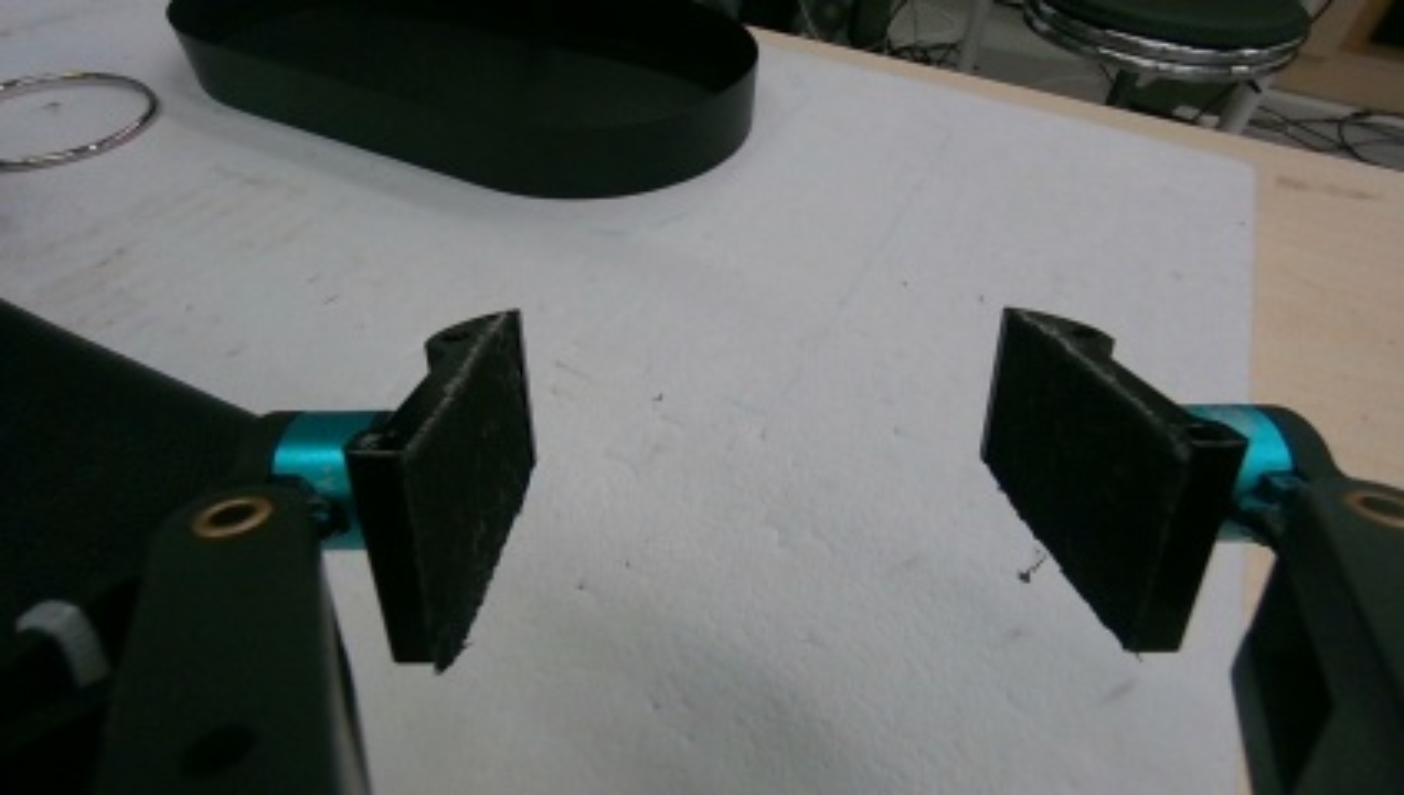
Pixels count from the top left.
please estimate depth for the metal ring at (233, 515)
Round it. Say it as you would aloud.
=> Three inches.
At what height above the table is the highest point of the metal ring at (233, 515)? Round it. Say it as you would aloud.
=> Three inches.
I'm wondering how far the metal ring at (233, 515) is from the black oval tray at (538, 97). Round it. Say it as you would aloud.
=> Twelve inches.
